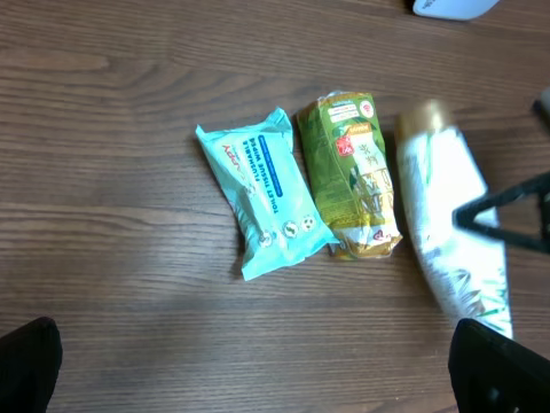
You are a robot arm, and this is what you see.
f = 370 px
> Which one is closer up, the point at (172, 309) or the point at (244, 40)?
The point at (172, 309)
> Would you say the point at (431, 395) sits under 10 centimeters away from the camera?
No
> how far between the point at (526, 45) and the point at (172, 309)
47.5 centimeters
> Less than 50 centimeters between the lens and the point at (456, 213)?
Yes
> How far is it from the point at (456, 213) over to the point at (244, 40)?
23.3 centimeters
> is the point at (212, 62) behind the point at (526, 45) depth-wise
No
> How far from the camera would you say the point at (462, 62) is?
40.7 centimeters
